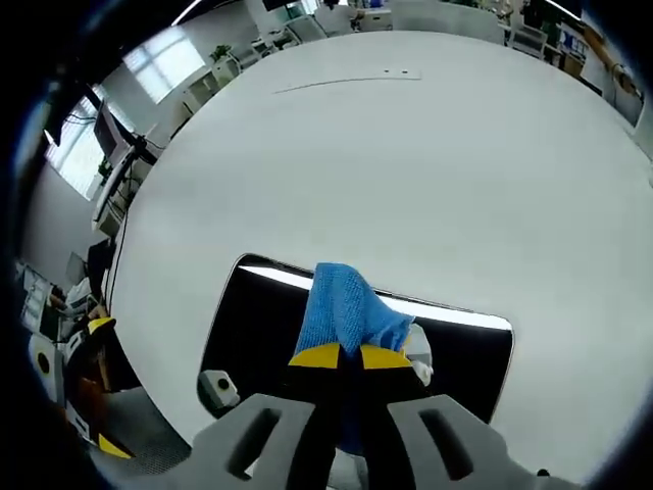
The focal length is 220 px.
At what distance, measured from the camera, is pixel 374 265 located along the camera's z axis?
0.510 feet

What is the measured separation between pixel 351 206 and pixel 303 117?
0.639 feet

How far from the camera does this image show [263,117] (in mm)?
317

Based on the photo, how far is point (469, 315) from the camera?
0.117 meters

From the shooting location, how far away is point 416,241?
0.156 meters

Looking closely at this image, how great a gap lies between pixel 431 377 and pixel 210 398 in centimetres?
18.5

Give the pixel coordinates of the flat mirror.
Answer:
[255, 337]

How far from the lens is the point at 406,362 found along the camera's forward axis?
8.4 centimetres

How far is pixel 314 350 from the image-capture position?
9.5 cm

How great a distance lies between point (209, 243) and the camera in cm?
21.6

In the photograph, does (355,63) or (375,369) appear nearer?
(375,369)

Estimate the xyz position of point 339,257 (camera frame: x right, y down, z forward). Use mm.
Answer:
(2, 7, 166)

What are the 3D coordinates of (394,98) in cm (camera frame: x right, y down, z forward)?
(8.3, -21.8, 24.9)

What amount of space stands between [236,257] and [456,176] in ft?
0.741

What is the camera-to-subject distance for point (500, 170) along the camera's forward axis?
160 millimetres

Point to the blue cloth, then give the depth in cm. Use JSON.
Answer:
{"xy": [347, 306], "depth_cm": 11.1}

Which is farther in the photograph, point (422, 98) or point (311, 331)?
point (422, 98)

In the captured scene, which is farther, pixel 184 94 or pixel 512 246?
pixel 184 94

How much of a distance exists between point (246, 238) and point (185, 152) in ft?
1.272
